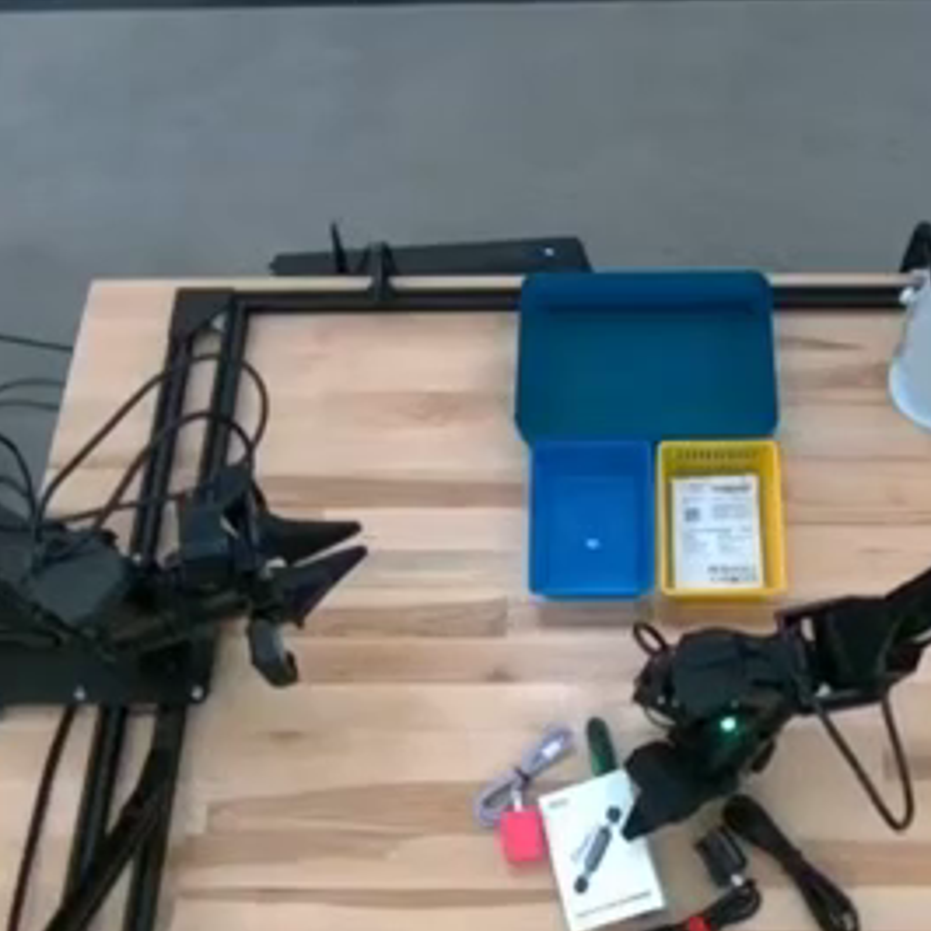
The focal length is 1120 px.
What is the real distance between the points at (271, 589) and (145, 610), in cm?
9.4
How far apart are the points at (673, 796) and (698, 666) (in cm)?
9.9
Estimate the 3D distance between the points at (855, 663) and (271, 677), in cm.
43.0
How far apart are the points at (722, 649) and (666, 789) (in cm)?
11.5
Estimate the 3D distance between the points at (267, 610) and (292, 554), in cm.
6.9
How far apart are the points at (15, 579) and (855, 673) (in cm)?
63.9
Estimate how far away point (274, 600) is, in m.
0.84
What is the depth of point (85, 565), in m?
0.77
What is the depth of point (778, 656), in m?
0.82
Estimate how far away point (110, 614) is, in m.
0.79
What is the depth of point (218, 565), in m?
0.81
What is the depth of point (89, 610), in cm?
77.0
